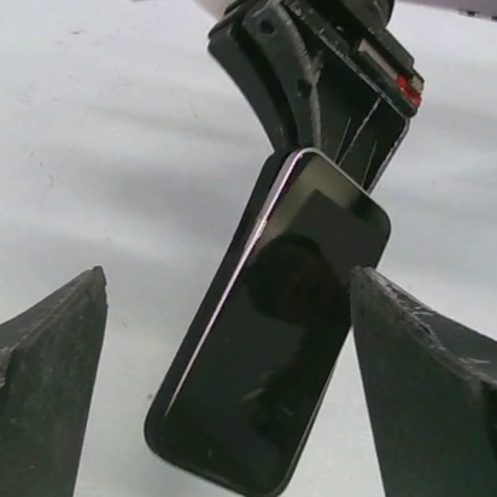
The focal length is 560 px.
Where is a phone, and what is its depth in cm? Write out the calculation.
Pixel: (237, 399)
Edges: (205, 477), (340, 169)
Apparent span = sqrt((340 - 205)^2 + (477 - 169)^2) = 336 px
Actual span ≈ 14.5 cm
Depth = focal length * actual span / apparent span = 560 * 14.5 / 336 = 24.2 cm
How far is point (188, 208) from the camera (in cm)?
46.4
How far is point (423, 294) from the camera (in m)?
0.421
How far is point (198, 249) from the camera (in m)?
0.438
